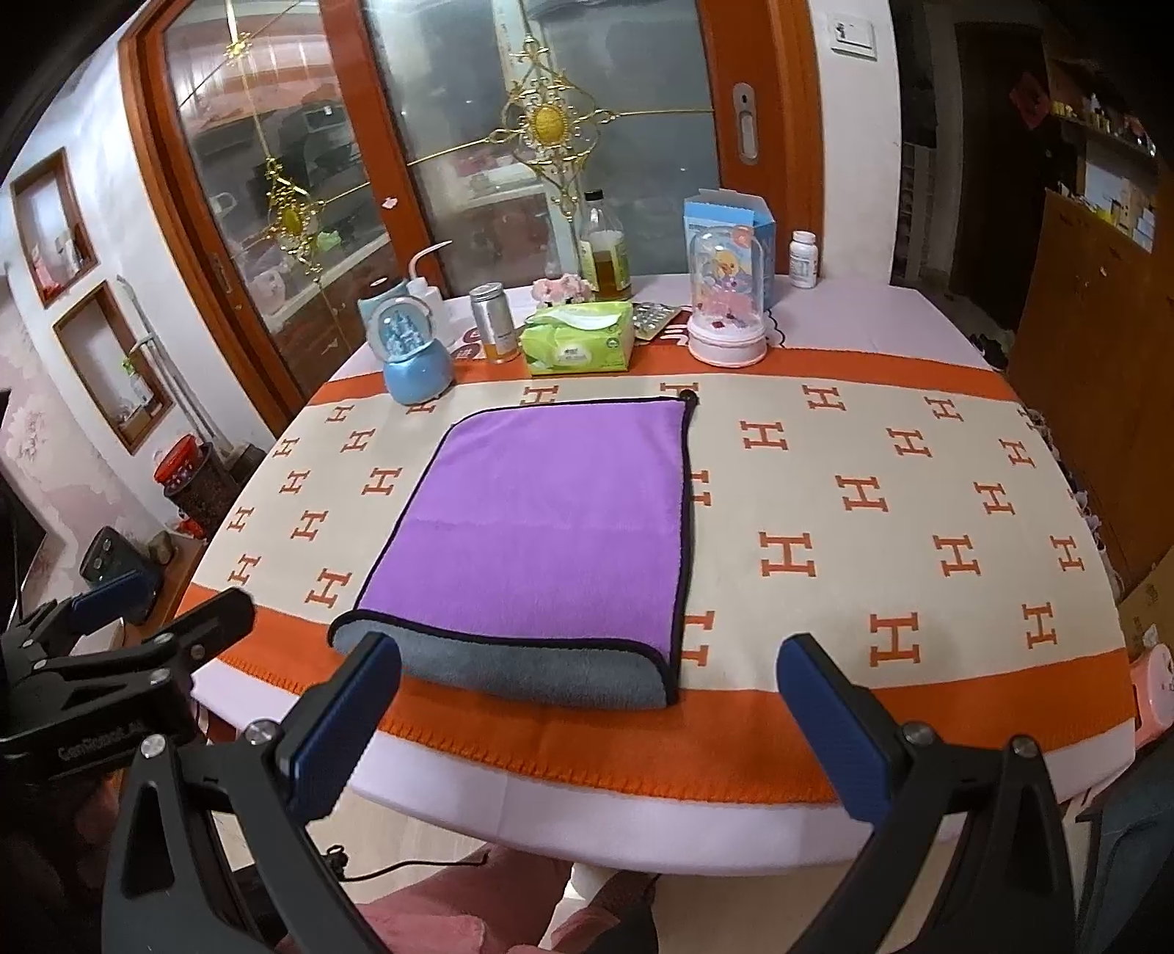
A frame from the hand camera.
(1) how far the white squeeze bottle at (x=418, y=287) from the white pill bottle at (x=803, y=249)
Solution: Around 0.656 m
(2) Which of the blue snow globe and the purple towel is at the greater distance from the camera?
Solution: The blue snow globe
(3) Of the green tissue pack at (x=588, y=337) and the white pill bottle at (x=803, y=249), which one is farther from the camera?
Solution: The white pill bottle
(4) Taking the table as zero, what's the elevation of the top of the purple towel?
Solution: Around 0.022 m
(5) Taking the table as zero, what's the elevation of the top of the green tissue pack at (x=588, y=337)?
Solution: Around 0.070 m
